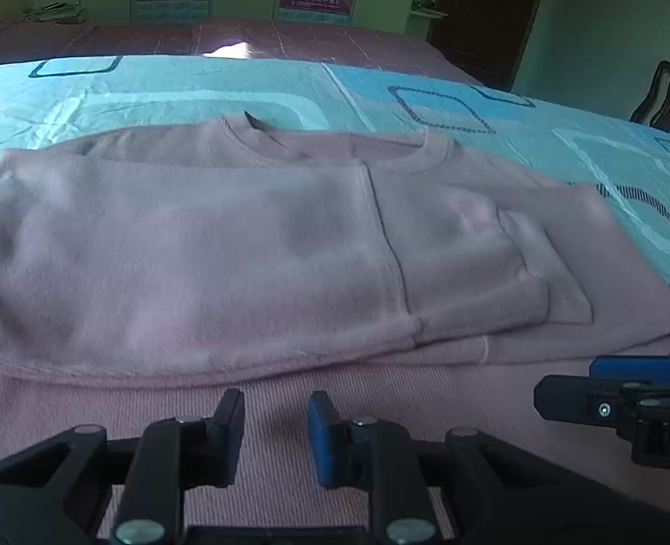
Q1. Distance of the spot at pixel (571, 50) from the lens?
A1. I'd say 2.766 m.

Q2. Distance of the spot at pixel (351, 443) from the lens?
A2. I'd say 0.105 m.

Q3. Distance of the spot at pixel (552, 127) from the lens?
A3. I'd say 0.565 m.

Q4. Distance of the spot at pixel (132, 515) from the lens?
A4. I'd say 0.058 m.

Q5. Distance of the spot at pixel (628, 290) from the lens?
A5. I'd say 0.308 m.

